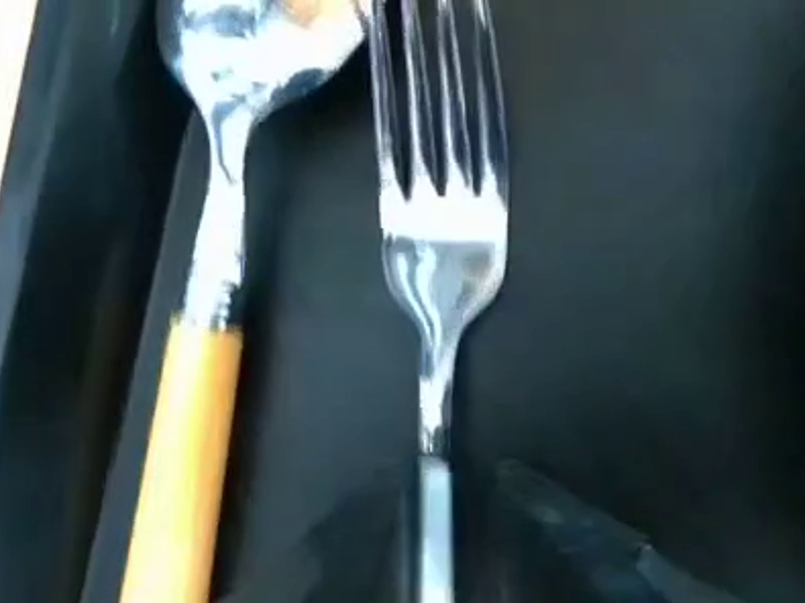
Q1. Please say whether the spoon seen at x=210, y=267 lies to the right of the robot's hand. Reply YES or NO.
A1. NO

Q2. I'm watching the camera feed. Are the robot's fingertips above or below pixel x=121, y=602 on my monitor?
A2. Above

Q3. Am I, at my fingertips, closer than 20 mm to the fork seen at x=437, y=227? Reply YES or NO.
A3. NO

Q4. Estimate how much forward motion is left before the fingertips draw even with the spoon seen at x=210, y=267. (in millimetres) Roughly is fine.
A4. Roughly 24 mm

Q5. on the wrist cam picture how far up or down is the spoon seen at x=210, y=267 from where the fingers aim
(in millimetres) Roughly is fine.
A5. Up 31 mm

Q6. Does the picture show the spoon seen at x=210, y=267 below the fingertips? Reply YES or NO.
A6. NO

